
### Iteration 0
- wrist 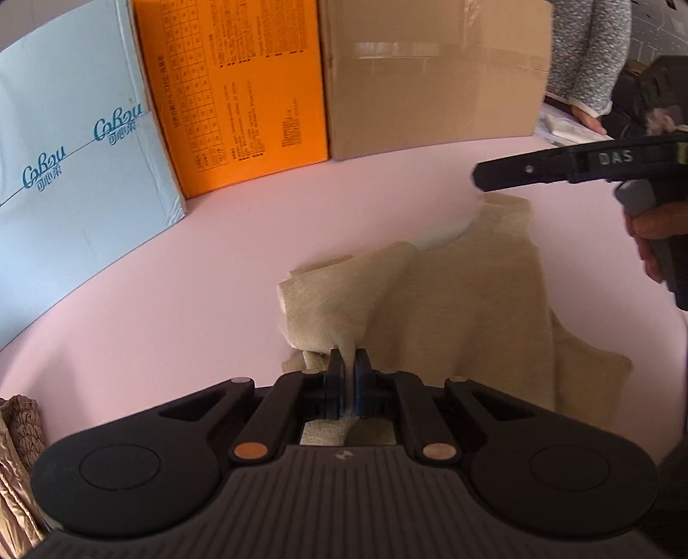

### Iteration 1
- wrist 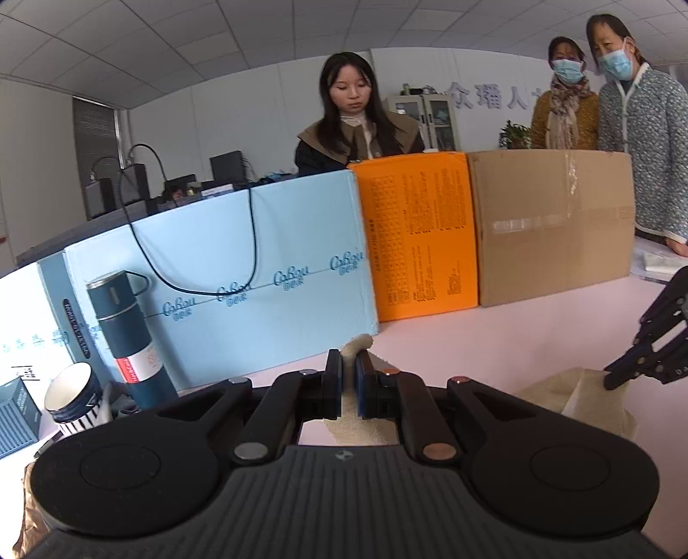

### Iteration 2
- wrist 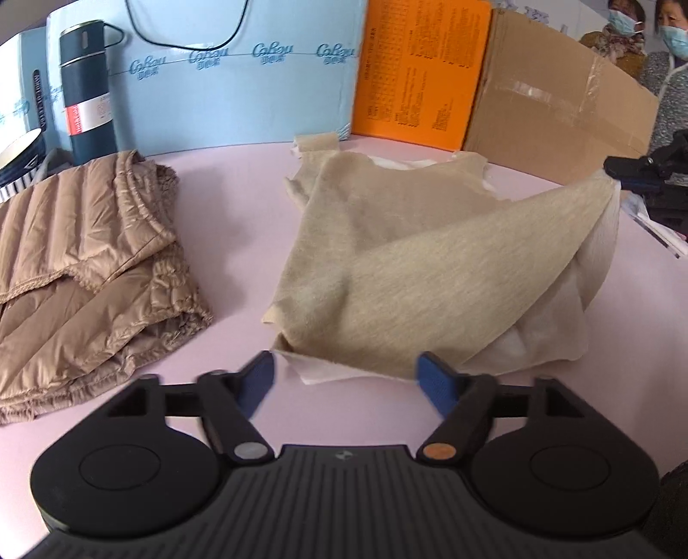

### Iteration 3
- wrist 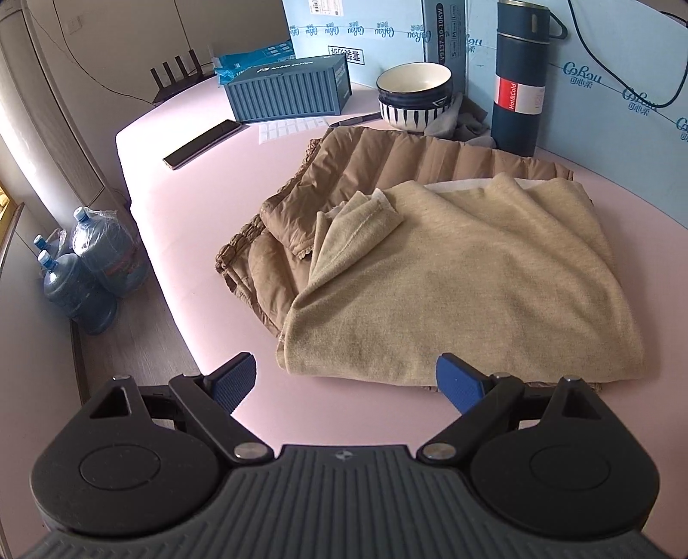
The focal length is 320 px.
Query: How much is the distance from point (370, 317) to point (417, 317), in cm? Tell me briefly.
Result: Just about 3.5 centimeters.
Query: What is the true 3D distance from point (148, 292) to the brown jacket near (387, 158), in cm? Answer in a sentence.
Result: My estimate is 138.1 centimeters.
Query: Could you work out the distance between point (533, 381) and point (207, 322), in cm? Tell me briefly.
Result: About 28.8 centimeters.
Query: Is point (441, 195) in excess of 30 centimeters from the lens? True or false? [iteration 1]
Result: true
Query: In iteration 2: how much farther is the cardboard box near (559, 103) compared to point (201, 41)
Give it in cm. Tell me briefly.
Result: 10.1 centimeters behind.
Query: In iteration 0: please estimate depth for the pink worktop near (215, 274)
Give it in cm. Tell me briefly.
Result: About 28.0 centimeters from the camera.
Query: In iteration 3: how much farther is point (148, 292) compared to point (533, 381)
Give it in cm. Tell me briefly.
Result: About 111.3 centimeters.
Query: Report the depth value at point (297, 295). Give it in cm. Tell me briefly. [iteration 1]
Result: Close to 48.5 centimeters.
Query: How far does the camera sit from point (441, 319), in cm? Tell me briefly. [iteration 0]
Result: 20.0 centimeters or so.
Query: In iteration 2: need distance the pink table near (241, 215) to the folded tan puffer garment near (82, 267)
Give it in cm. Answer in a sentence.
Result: I get 15.7 centimeters.
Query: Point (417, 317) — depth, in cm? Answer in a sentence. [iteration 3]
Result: Its depth is about 23.7 centimeters.
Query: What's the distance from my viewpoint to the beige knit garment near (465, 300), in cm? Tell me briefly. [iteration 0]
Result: Approximately 20.9 centimeters.
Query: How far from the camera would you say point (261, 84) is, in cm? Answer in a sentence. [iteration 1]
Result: Its depth is about 342.7 centimeters.
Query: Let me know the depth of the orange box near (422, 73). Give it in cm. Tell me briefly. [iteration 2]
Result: About 42.9 centimeters from the camera.
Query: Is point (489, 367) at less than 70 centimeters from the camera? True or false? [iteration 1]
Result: true
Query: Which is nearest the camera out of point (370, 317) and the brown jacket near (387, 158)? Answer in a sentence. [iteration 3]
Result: The closer one is point (370, 317).
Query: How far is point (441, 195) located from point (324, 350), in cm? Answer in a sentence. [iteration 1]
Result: They're about 32.5 centimeters apart.
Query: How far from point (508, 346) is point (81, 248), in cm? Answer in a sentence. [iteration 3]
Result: It comes to 155.2 centimeters.
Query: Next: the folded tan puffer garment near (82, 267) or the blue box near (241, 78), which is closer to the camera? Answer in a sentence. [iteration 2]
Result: The folded tan puffer garment is closest.
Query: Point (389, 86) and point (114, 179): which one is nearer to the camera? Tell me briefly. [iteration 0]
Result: Going with point (114, 179).
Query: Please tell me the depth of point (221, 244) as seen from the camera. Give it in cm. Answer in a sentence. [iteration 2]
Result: I'd estimate 25.5 centimeters.
